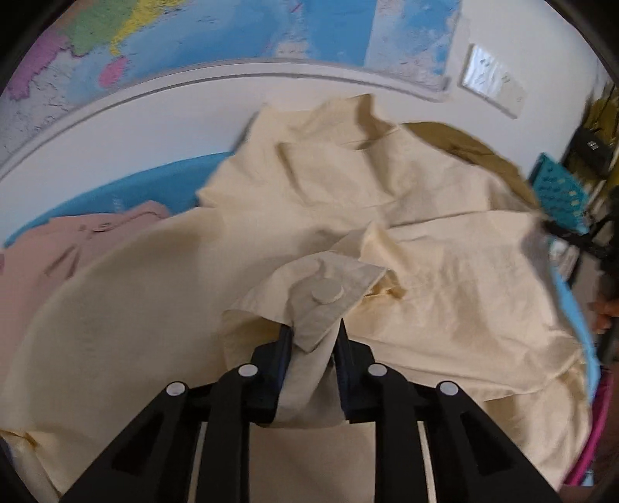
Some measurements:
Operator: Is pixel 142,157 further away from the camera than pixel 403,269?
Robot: Yes
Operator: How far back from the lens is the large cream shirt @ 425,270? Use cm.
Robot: 16 cm
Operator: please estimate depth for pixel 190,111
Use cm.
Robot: 17 cm
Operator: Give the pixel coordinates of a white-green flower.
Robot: I'd need a view that shows the white-green flower, and this one doesn't.
